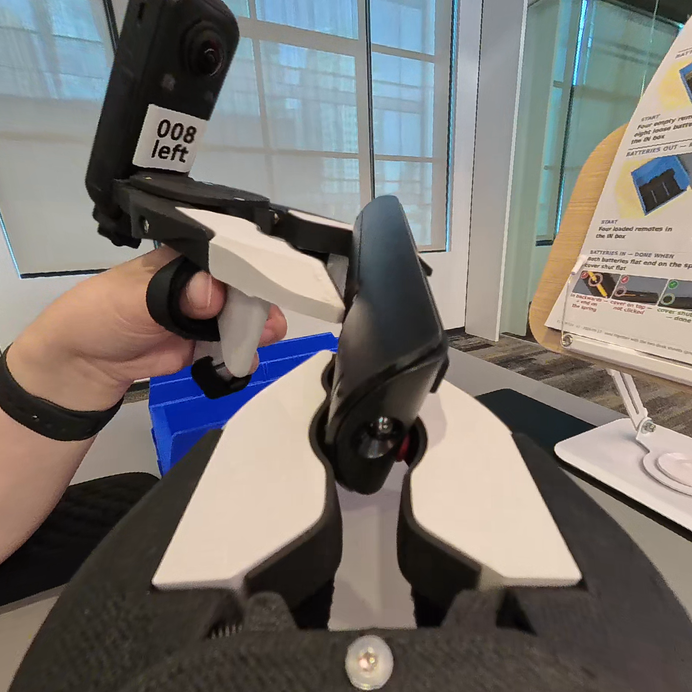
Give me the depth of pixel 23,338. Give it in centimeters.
Around 23.2 centimeters.
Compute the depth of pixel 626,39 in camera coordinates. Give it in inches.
Around 153.6 inches.
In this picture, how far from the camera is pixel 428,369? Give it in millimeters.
Around 77 millimeters.
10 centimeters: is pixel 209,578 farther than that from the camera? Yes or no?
No.
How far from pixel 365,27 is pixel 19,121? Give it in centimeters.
Around 215.3 centimeters.
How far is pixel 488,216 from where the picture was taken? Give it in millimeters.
Around 3386 millimeters.
